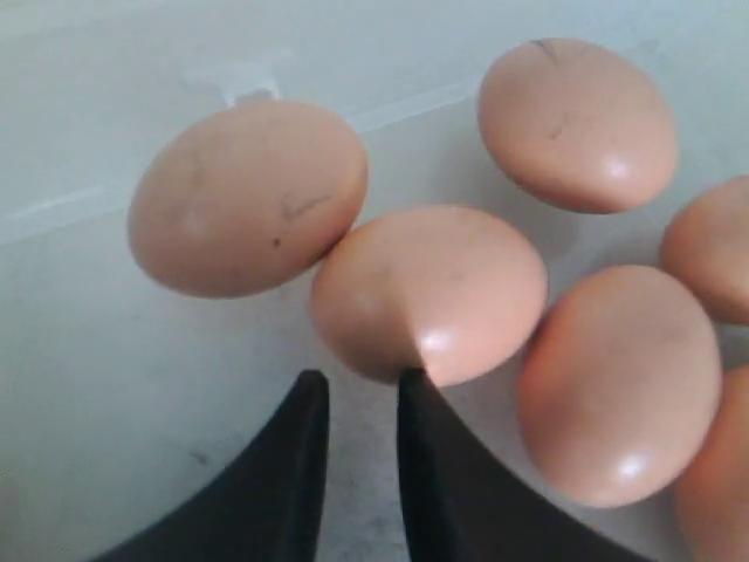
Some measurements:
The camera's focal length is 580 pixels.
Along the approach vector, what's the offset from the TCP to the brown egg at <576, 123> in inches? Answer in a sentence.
Along the tool axis, the brown egg at <576, 123> sits beyond the tool tip by 1.6 inches.
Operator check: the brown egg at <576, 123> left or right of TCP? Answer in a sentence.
With the gripper as reference, the brown egg at <576, 123> sits to the right.
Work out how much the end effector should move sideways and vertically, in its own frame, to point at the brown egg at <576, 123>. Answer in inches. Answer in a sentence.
The sideways and vertical offset from the gripper's axis to the brown egg at <576, 123> is 2.0 inches right and 2.1 inches up.
